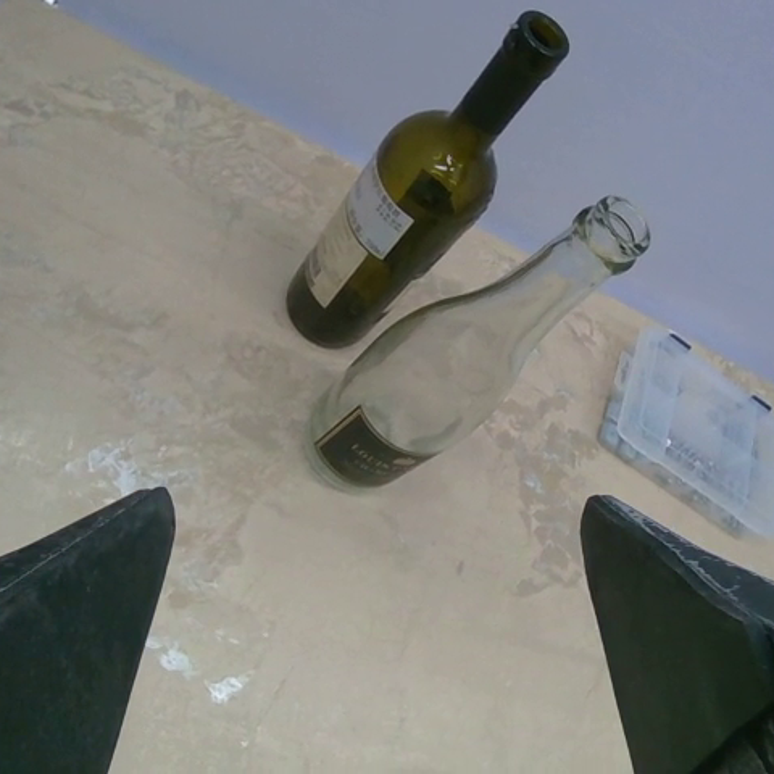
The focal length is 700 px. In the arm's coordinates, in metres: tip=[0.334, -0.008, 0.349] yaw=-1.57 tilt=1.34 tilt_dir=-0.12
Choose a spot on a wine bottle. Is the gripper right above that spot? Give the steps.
Wine bottle: pixel (418, 197)
Spot straight below the gripper: (146, 656)
Error right in the image ≈ 0.085 m
Error up in the image ≈ 0.236 m
Image right, in the arm's axes = (cos(yaw), sin(yaw)) = (cos(-1.57), sin(-1.57)) = (0.001, -1.000)
Image up, in the arm's axes = (-sin(yaw), cos(yaw)) = (1.000, 0.001)
Move = error right × image right + error up × image up = 0.085 × (0.001, -1.000) + 0.236 × (1.000, 0.001) = (0.236, -0.085) m
Target = tip + move = (0.334, -0.008) + (0.236, -0.085) = (0.570, -0.093) m
Distance to move = √(0.236² + (-0.085)²) = 0.251 m
Lined up (within 0.02 m)? 0.251 ≥ 0.02, so no
